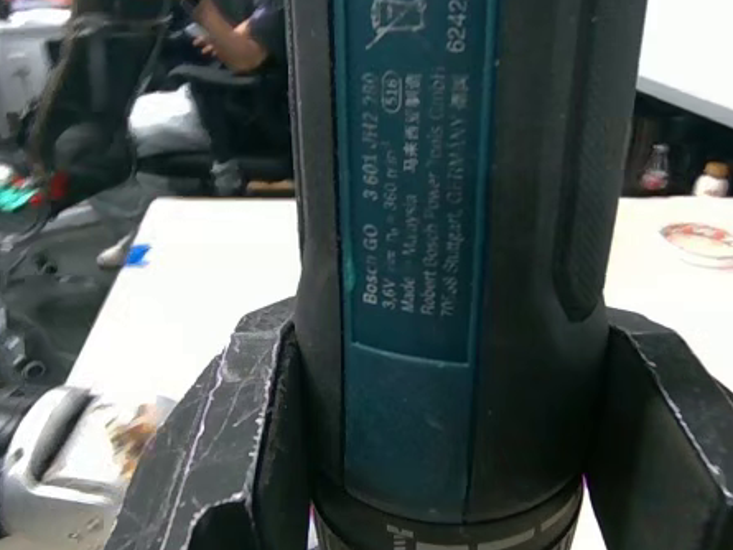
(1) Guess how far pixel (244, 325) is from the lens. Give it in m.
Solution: 0.080
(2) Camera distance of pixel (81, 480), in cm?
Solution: 24.2
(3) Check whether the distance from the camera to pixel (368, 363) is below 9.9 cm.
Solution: Yes.
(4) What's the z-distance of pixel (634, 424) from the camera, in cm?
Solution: 7.0
